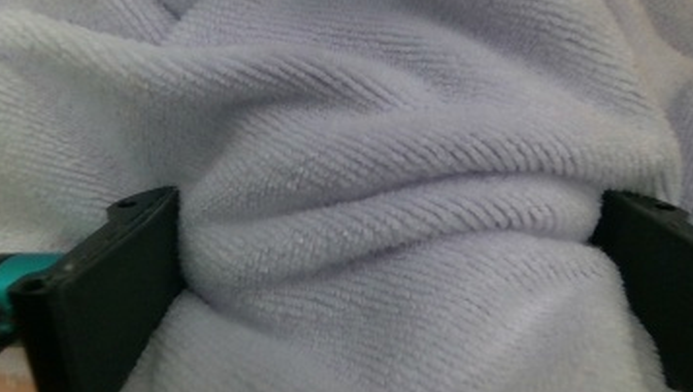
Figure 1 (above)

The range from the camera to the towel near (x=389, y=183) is 7.6 cm.
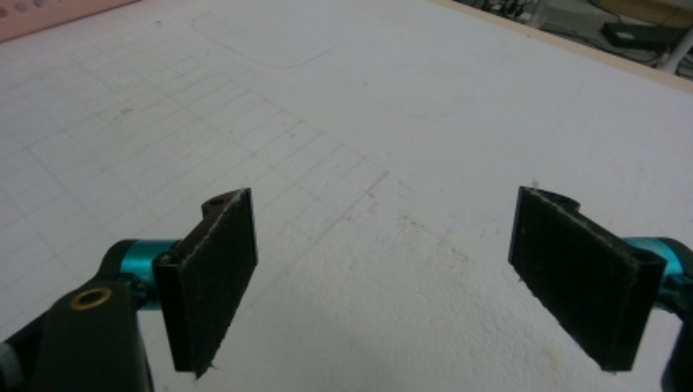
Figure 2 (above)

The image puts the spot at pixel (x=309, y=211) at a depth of 21.4 cm.
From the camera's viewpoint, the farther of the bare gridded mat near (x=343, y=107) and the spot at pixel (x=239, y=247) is the bare gridded mat near (x=343, y=107).
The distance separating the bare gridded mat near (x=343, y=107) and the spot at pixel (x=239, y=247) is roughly 20.8 cm.
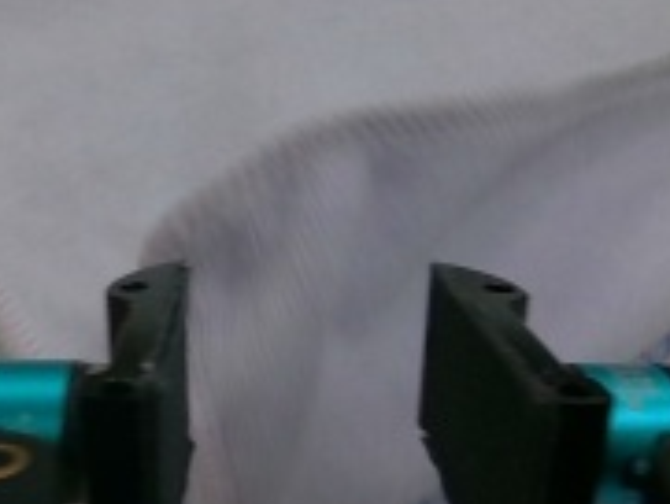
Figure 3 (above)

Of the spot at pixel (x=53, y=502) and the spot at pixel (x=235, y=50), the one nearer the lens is the spot at pixel (x=53, y=502).
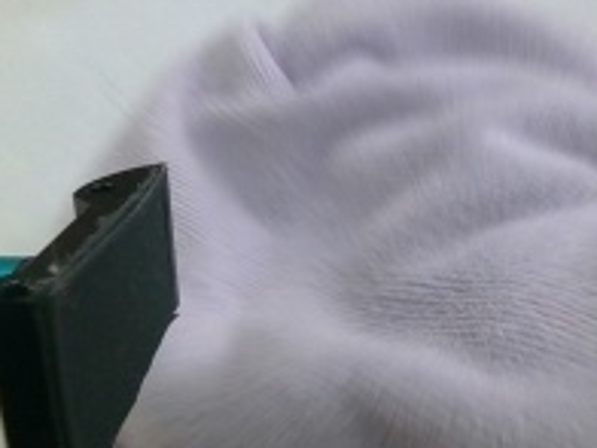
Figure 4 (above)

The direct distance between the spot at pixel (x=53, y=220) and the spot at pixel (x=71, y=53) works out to 8.5 cm.
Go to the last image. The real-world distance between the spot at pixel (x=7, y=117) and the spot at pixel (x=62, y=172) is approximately 3.5 cm.
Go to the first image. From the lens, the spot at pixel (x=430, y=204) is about 7.4 cm away.
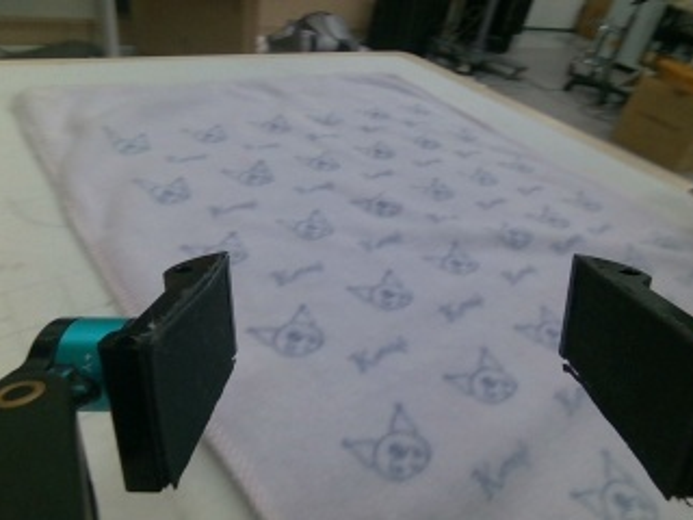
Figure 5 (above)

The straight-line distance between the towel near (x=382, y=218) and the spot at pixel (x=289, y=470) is 16.7 cm.
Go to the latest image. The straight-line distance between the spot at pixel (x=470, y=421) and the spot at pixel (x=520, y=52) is 455.5 cm.
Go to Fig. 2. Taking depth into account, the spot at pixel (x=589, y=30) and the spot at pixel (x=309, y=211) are 220.3 cm apart.
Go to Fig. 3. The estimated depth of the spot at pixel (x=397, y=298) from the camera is 13.3 cm.
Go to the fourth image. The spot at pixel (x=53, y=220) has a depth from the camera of 21.4 cm.
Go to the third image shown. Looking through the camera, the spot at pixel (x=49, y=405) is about 7.5 cm away.
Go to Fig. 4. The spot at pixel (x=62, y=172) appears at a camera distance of 22.7 cm.
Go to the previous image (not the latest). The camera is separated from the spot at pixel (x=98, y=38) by 27.3 cm.
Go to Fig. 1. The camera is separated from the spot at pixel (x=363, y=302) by 7.7 cm.
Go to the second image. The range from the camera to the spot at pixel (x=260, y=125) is 26.2 cm.
